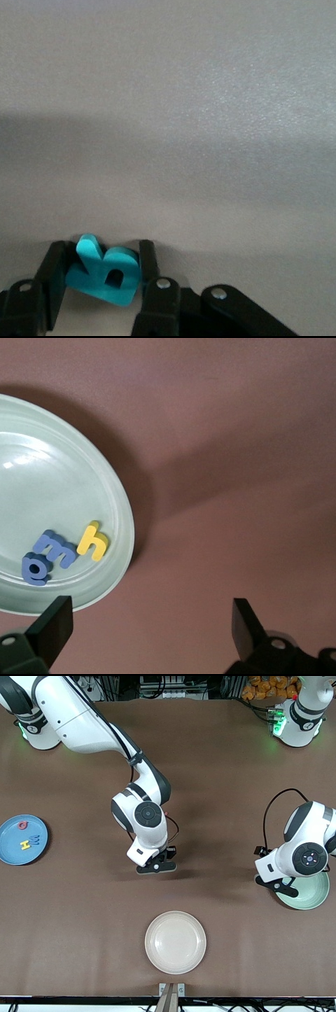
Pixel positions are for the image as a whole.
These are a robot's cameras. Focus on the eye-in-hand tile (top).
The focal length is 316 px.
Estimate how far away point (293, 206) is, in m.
0.16
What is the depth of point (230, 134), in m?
0.15
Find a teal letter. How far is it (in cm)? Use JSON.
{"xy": [99, 272], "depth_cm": 14.9}
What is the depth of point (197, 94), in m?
0.15
